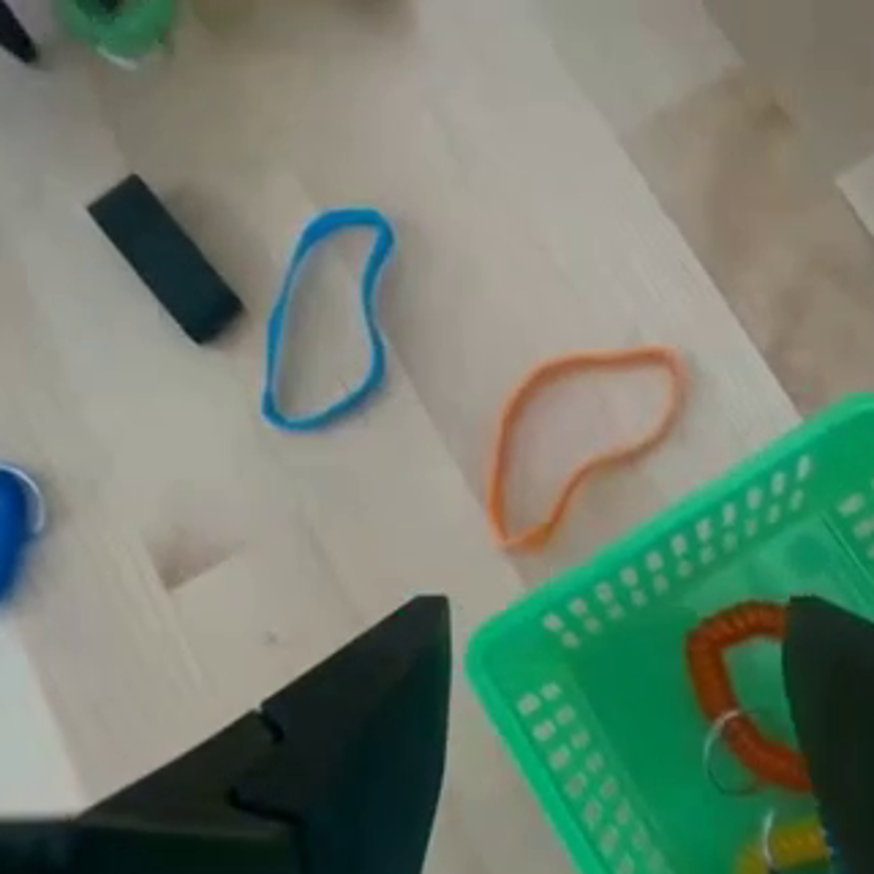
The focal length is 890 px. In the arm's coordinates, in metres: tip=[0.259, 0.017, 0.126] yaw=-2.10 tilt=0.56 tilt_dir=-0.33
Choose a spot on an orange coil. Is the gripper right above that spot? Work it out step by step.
Orange coil: at (752, 622)
Where the gripper would land: (648, 649)
Offset right in the image ≈ 0.028 m
Offset up in the image ≈ 0.007 m
Image right, in the arm's axes = (cos(yaw), sin(yaw)) = (cos(-2.10), sin(-2.10)) = (-0.505, -0.863)
Image up, in the arm's axes = (-sin(yaw), cos(yaw)) = (0.863, -0.505)
Move = offset right × image right + offset up × image up = 0.028 × (-0.505, -0.863) + 0.007 × (0.863, -0.505) = (-0.008, -0.028) m
Target = tip + move = (0.259, 0.017) + (-0.008, -0.028) = (0.251, -0.011) m
Length of the move = √((-0.008)² + (-0.028)²) = 0.029 m
Lined up (within 0.02 m)? 0.029 ≥ 0.02, so no
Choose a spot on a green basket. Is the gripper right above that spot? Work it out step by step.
Green basket: at (842, 521)
Where the gripper would land: (648, 649)
Offset right in the image ≈ 0.053 m
Offset up in the image ≈ 0.034 m
Image right, in the arm's axes = (cos(yaw), sin(yaw)) = (cos(-2.10), sin(-2.10)) = (-0.505, -0.863)
Image up, in the arm's axes = (-sin(yaw), cos(yaw)) = (0.863, -0.505)
Move = offset right × image right + offset up × image up = 0.053 × (-0.505, -0.863) + 0.034 × (0.863, -0.505) = (0.003, -0.063) m
Target = tip + move = (0.259, 0.017) + (0.003, -0.063) = (0.262, -0.046) m
Length of the move = √(0.003² + (-0.063)²) = 0.063 m
Lined up (within 0.02 m)? 0.063 ≥ 0.02, so no
